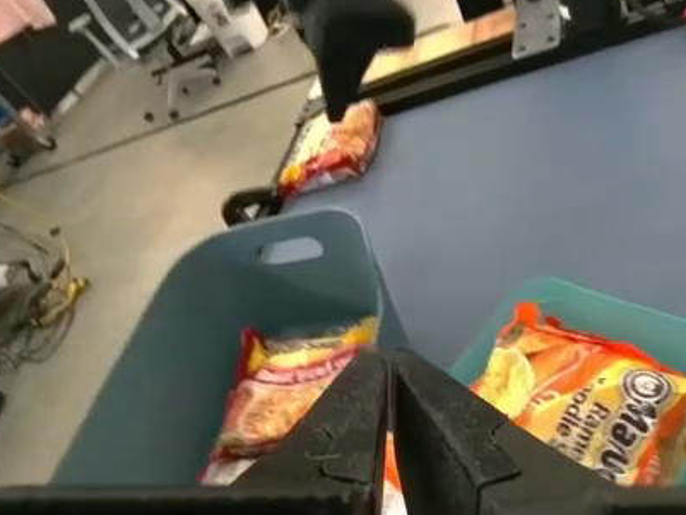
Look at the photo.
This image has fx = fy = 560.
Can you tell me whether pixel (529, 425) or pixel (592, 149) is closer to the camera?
pixel (529, 425)
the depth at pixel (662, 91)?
about 49 centimetres
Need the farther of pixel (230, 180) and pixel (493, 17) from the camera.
pixel (230, 180)
